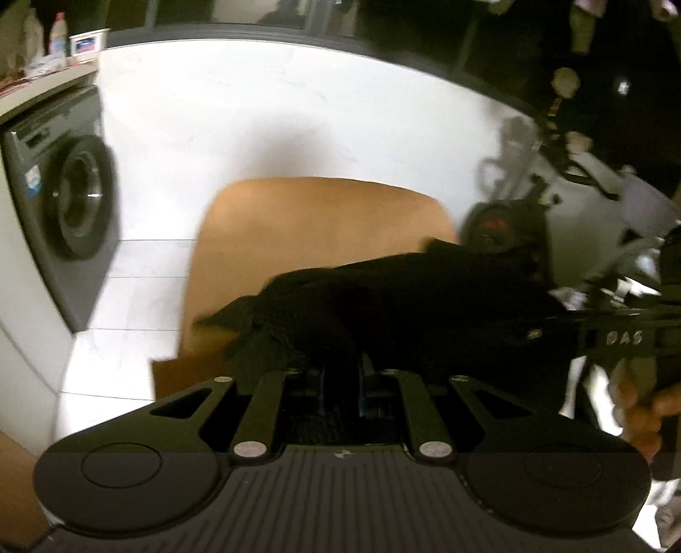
What's the camera's distance to the spot at pixel (x=255, y=122)?
[a] 411.9 cm
[b] 219.8 cm
[c] 117.3 cm
[d] 62.6 cm
c
Which of the spot at pixel (x=503, y=220) and the spot at pixel (x=499, y=189) is at the front, depth-wise?
[a] the spot at pixel (x=499, y=189)
[b] the spot at pixel (x=503, y=220)
b
Checking: how far is the spot at pixel (x=419, y=47) from my camera right now?
[a] 35.1 cm
[b] 62.6 cm
[c] 199.7 cm
[d] 111.9 cm
d
How far does the spot at pixel (x=503, y=220) sit from the spot at pixel (x=255, y=122)?
[a] 38.0 cm
[b] 126.0 cm
[c] 20.9 cm
[d] 69.2 cm
b
